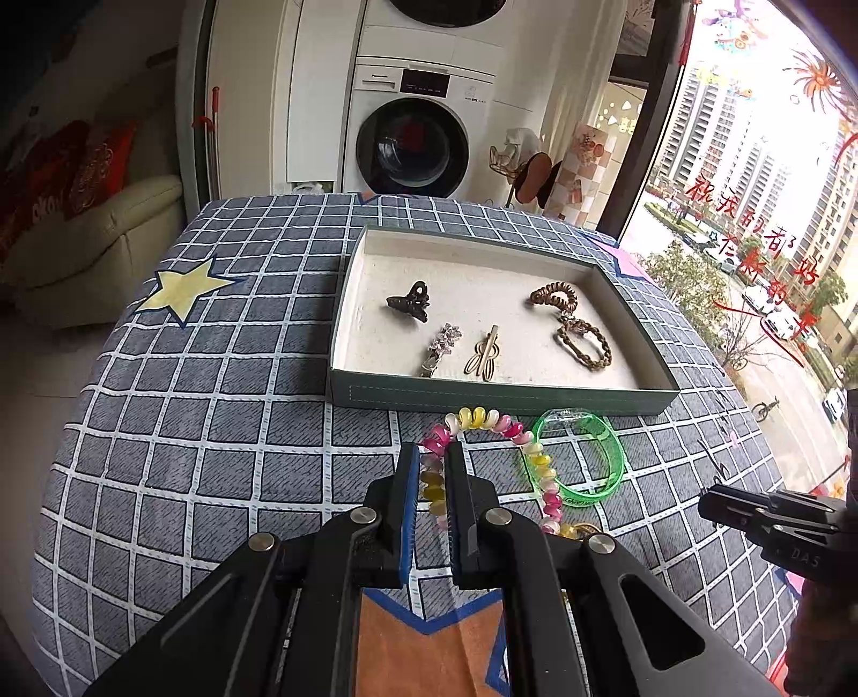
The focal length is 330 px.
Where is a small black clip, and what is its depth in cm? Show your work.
Position in the image: (415, 303)
Endpoints: (405, 313), (420, 280)
Size in pixels = √((420 − 405)² + (313 − 280)²) = 36 px
Real size ≈ 3.2 cm
Depth = focal length × real size ÷ size in pixels = 330 × 3.2 ÷ 36 = 29.3 cm
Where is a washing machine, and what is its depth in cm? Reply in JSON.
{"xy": [415, 126], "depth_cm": 106.3}
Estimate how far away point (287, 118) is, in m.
1.010
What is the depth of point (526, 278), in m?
0.368
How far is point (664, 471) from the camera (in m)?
0.216
